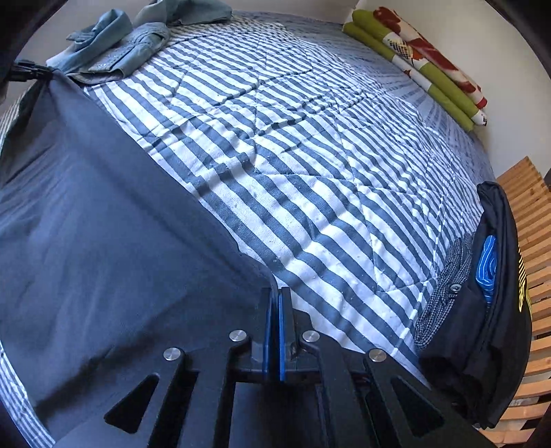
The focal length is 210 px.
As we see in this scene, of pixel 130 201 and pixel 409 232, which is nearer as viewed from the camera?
pixel 130 201

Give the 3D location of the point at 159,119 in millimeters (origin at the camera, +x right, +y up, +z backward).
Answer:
(-120, 124, -171)

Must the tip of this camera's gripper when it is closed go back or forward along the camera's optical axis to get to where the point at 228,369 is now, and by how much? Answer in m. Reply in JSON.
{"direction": "back", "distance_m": 0.071}

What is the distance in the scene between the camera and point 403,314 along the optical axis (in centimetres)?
15.8

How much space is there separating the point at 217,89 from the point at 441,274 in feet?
1.135

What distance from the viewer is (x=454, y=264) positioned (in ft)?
0.573

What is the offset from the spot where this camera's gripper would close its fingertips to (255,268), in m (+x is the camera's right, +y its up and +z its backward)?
(-0.014, 0.016, -0.010)

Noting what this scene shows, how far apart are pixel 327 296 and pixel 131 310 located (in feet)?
0.452

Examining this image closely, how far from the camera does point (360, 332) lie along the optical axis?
145mm

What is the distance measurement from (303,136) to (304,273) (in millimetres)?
142

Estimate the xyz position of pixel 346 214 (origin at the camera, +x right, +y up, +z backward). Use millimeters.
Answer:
(62, 21, -179)

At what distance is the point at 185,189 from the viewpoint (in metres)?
0.146

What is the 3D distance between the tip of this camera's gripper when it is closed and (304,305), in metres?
0.026

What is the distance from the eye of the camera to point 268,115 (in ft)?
0.675

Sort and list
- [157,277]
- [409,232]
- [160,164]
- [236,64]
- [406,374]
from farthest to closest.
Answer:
[236,64] → [409,232] → [160,164] → [157,277] → [406,374]

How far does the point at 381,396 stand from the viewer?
0.044 meters

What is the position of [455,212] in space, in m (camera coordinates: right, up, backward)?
(0.291, 0.042, -0.250)

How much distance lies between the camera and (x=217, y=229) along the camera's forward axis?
0.143 m

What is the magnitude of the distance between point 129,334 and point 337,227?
0.177 meters

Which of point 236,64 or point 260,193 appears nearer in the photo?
point 260,193

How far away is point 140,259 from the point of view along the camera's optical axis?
118 mm

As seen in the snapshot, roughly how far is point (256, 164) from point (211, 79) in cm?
17.0

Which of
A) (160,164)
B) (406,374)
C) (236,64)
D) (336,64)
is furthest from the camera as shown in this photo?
(336,64)

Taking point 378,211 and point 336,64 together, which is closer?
point 378,211

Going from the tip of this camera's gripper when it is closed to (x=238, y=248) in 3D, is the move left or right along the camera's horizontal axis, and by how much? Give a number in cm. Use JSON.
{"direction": "left", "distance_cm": 2.7}

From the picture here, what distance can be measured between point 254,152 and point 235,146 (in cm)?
1.9

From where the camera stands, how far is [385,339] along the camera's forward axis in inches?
5.79
